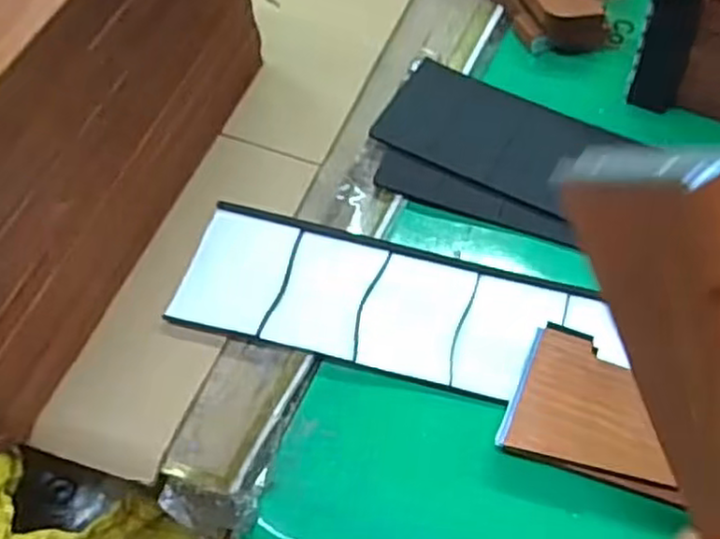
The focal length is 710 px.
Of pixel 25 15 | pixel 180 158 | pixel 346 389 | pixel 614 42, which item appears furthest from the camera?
pixel 614 42

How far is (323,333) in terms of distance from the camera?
1.592 ft

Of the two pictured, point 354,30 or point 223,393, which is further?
point 354,30

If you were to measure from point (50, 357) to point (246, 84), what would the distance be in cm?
26.3

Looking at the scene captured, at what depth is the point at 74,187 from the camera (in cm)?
46.2

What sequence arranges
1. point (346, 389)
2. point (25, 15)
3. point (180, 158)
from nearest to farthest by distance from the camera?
point (25, 15), point (346, 389), point (180, 158)

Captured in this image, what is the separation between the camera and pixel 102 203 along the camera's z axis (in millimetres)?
491

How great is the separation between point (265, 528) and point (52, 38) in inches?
11.29

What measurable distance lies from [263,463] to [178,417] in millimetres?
68

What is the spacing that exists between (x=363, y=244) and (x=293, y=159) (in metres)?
0.099

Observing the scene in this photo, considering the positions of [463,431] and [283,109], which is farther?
[283,109]

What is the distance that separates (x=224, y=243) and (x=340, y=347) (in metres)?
0.116

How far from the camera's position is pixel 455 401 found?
17.67 inches

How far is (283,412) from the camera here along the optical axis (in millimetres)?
461

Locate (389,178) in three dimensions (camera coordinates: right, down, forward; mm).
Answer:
(26, -66, 555)

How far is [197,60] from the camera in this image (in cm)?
54.8

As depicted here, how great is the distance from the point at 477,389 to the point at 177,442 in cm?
19.0

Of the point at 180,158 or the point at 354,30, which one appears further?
the point at 354,30

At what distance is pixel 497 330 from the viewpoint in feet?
1.533

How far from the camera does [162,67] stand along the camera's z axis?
51.0 cm

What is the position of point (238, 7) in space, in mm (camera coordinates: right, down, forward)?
(-81, -188, 579)

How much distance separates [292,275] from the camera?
509 millimetres

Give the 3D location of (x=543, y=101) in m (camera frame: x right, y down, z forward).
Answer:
(0.156, -0.139, 0.596)
